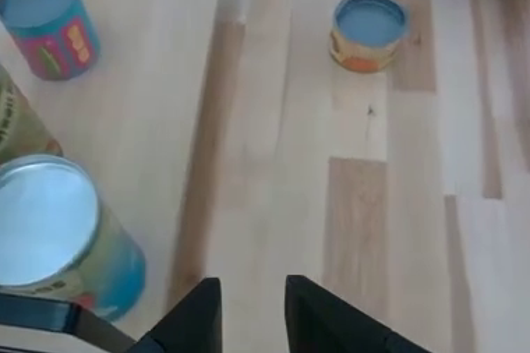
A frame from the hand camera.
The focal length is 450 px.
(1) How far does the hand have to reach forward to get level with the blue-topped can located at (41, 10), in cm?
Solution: Projected onto the approach axis, the distance from the fingertips to the blue-topped can located at (41, 10) comes to 28.1cm.
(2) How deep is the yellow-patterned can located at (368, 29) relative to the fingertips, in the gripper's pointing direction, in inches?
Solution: Projected onto the approach axis, the distance from the fingertips to the yellow-patterned can located at (368, 29) comes to 13.0in.
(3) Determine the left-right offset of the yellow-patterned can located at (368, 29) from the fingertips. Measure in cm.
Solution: To line the gripper up with the yellow-patterned can located at (368, 29), it needs to move 12.7cm to the right.
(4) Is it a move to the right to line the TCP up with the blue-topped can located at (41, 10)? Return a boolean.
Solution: False
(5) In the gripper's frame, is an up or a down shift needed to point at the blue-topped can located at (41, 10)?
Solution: For pointing at the blue-topped can located at (41, 10), the required vertical shift in the gripper's own frame is up.
